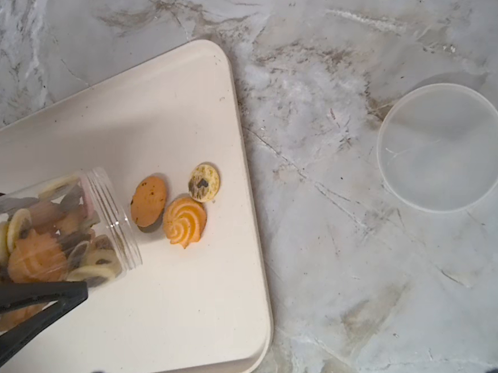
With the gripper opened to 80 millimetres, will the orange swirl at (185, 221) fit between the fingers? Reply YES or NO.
YES

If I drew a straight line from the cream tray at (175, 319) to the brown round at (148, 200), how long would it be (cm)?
In the real scene, the cream tray at (175, 319) and the brown round at (148, 200) are separated by 9.9 centimetres, point to point.

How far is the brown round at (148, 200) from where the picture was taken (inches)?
The brown round at (148, 200) sits 13.5 inches from the camera.

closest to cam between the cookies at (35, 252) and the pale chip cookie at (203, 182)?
Comparing how far the cookies at (35, 252) and the pale chip cookie at (203, 182) are from the camera, the nearer is the cookies.

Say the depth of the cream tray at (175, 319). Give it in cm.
The estimated depth of the cream tray at (175, 319) from the camera is 32.6 centimetres.

